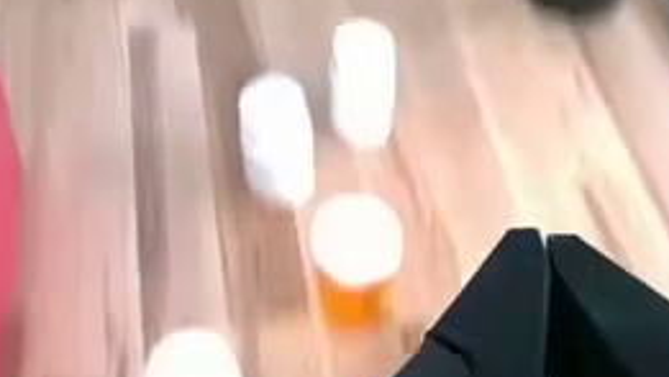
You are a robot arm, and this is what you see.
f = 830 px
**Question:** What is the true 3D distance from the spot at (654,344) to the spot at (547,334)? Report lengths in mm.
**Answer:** 11 millimeters.

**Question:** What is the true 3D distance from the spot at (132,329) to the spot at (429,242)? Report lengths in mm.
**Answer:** 169 millimeters.

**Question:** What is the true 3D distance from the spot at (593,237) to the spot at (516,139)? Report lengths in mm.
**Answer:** 85 millimeters.

